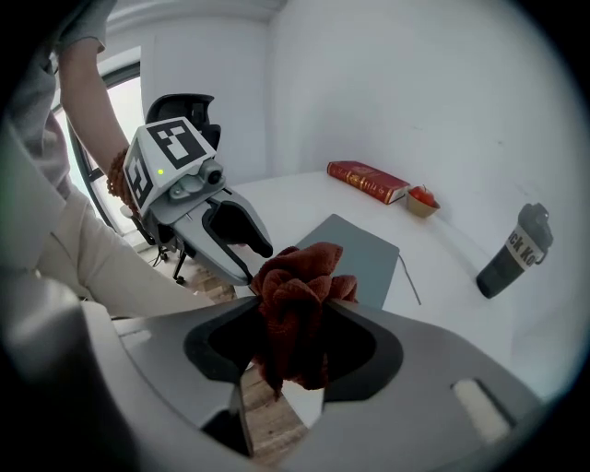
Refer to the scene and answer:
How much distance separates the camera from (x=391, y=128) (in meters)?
0.395

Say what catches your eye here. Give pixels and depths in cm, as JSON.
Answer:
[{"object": "red cloth", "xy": [298, 296], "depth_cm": 7.8}]

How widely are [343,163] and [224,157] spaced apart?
1176 mm

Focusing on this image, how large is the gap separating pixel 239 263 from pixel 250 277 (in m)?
0.019

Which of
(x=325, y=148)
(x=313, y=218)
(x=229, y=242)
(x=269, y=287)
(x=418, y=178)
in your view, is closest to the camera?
(x=269, y=287)

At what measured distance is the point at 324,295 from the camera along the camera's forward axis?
89 mm

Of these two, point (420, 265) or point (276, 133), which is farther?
point (276, 133)

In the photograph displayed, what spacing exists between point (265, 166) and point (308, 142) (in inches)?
29.43

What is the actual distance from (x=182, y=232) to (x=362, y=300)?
21.5cm

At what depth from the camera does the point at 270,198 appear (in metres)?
0.363

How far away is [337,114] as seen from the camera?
556mm

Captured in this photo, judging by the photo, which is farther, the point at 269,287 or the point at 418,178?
the point at 418,178

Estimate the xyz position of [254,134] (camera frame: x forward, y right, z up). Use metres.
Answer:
(1.170, -0.398, 0.970)

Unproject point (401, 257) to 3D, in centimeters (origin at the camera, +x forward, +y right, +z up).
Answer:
(22.4, 20.0, -4.7)

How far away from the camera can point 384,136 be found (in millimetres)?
433

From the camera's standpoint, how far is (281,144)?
3.498 ft

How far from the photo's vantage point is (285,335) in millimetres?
67

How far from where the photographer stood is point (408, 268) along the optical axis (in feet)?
0.671
